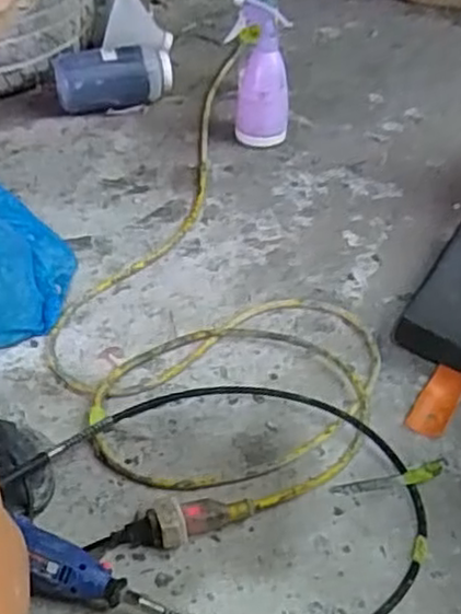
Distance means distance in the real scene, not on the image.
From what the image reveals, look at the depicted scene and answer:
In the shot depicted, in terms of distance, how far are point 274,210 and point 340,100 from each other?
1.217 ft

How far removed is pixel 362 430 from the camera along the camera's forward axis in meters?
0.838

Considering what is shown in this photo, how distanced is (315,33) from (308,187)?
1.800 ft

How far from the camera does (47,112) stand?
133.5 centimetres

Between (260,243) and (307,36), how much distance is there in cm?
67.4

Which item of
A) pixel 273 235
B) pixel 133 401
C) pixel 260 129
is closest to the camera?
pixel 133 401

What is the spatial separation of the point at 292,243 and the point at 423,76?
1.861ft

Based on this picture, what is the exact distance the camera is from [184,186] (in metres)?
1.177

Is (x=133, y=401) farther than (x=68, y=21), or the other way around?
(x=68, y=21)

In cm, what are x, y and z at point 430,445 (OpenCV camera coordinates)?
(22.3, 15.6, 82.8)

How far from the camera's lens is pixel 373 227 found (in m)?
1.135

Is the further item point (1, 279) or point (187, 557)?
point (1, 279)

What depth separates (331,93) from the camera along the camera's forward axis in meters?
1.440

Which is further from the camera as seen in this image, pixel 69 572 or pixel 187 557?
pixel 187 557

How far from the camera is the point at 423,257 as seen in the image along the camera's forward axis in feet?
3.478

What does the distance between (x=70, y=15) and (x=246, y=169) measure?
42.6 centimetres

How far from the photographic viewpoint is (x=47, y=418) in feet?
2.732

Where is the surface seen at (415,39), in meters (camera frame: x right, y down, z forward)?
(0.356, -0.504, 1.578)

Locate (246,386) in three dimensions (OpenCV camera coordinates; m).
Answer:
(0.019, 0.096, 0.884)

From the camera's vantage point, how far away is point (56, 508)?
29.55 inches

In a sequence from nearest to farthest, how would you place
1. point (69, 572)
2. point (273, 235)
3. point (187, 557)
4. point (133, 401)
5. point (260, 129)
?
point (69, 572)
point (187, 557)
point (133, 401)
point (273, 235)
point (260, 129)

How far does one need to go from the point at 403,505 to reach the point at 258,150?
0.695 meters

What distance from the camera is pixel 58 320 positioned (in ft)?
3.129
